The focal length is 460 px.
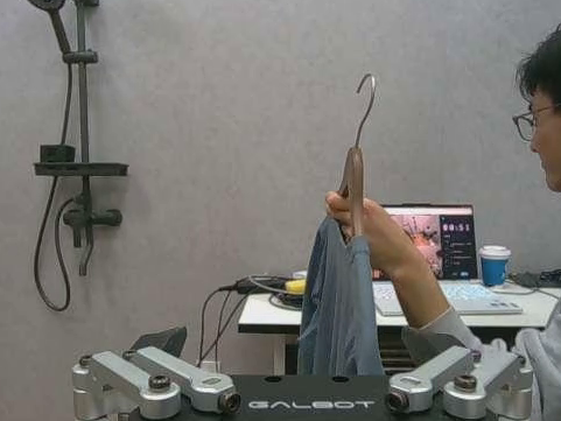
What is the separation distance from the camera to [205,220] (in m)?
1.554

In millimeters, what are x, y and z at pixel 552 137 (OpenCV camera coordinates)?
(396, -107, 676)

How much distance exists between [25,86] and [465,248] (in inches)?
59.65

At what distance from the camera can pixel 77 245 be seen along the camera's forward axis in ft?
4.734

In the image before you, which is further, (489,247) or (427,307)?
(489,247)

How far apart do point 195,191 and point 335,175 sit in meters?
0.470

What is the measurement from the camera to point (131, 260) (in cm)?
157.1

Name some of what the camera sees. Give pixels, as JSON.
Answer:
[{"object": "metal hook", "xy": [370, 104]}]

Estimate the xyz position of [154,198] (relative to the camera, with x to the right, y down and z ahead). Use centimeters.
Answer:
(-42.6, -3.9, 155.5)

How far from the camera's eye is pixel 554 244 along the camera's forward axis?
59.68 inches

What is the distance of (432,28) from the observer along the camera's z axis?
1485mm

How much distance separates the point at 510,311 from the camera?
43.67 inches

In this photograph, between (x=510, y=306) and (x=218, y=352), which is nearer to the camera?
(x=510, y=306)

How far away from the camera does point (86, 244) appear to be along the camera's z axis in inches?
59.91

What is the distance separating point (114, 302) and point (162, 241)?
0.914 feet

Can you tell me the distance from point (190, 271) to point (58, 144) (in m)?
0.621

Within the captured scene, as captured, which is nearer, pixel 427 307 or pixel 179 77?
pixel 427 307

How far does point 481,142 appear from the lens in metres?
1.503
